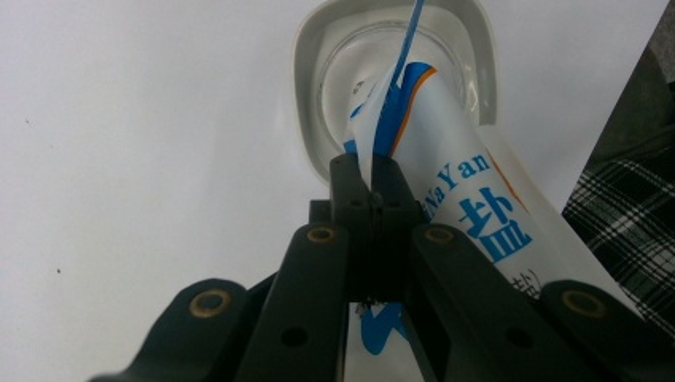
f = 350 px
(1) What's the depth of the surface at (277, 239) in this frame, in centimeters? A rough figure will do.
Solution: Around 25 centimeters
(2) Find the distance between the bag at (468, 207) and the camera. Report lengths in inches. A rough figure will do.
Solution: Around 4 inches
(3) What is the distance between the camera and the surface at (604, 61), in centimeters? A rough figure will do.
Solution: Around 21 centimeters
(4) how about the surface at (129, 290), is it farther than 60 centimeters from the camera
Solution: No
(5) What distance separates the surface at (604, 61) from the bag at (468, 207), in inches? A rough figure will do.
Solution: Around 8 inches
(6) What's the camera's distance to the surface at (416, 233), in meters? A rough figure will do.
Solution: Around 0.08 meters
